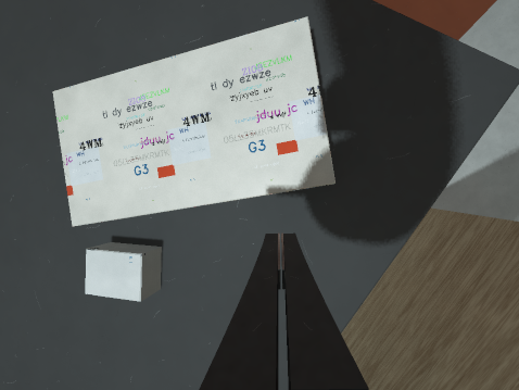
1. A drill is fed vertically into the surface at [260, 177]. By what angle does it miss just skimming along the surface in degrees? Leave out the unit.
90
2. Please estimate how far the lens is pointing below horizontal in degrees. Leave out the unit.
76
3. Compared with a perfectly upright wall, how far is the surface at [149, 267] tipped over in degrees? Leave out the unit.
0
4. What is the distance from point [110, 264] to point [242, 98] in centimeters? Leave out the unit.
18.6
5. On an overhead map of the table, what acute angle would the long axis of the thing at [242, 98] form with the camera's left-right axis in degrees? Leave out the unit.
9
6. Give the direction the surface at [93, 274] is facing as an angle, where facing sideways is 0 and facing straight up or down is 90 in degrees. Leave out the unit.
90
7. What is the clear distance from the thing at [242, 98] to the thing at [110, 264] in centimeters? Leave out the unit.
2.2
